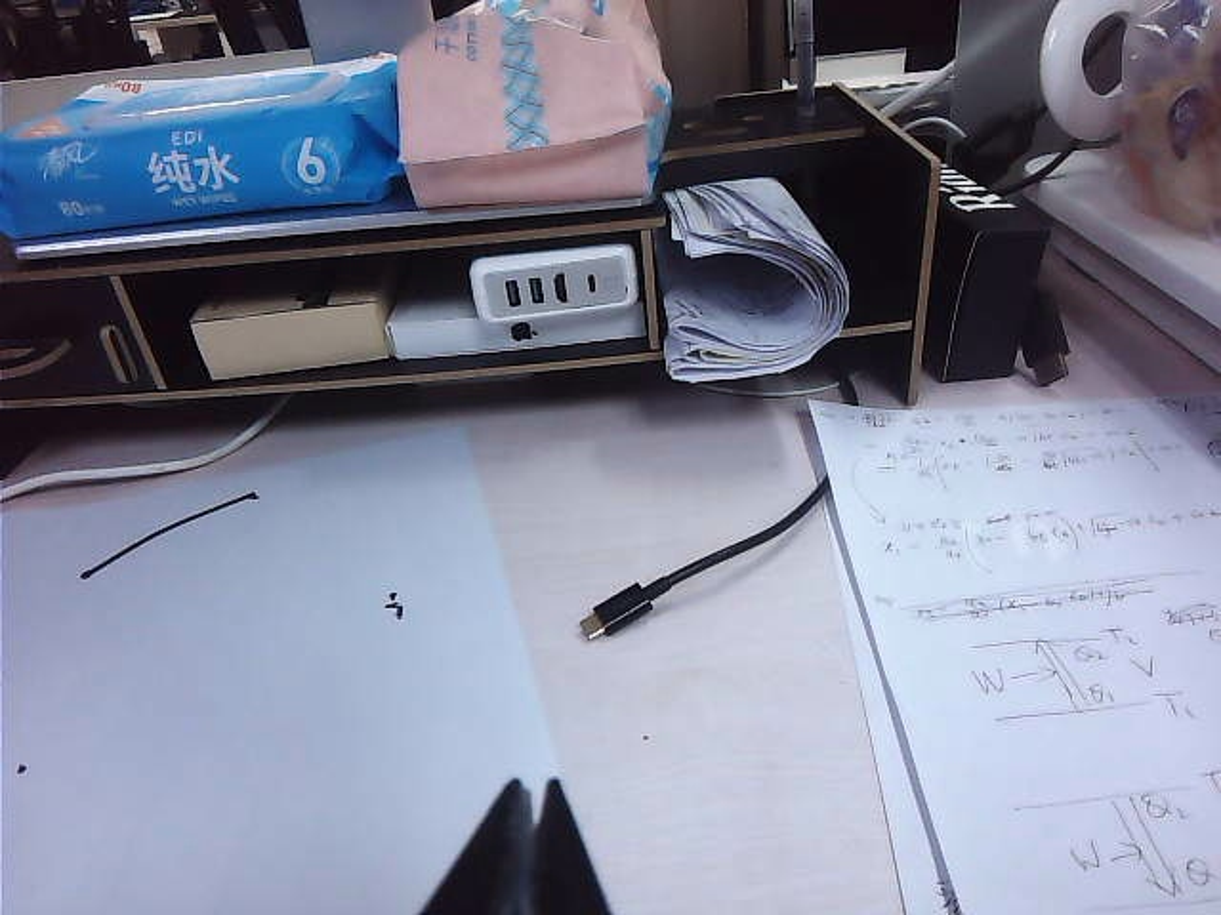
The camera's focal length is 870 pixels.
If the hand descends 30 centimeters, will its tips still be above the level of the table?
No
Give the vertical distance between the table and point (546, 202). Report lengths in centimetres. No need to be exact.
About 12 centimeters
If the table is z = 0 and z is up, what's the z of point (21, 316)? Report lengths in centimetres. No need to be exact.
About 9 centimeters
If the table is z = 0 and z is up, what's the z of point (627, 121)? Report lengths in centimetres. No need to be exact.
About 15 centimeters
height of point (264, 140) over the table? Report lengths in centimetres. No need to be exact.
About 15 centimeters
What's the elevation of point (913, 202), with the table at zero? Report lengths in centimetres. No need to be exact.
About 10 centimeters
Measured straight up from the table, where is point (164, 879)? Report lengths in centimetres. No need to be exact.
About 0 centimeters
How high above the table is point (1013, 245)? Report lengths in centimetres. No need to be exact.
About 7 centimeters
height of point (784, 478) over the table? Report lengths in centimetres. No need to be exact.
About 0 centimeters
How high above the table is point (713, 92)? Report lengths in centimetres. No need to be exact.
About 12 centimeters
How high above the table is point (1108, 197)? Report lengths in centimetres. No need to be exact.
About 6 centimeters
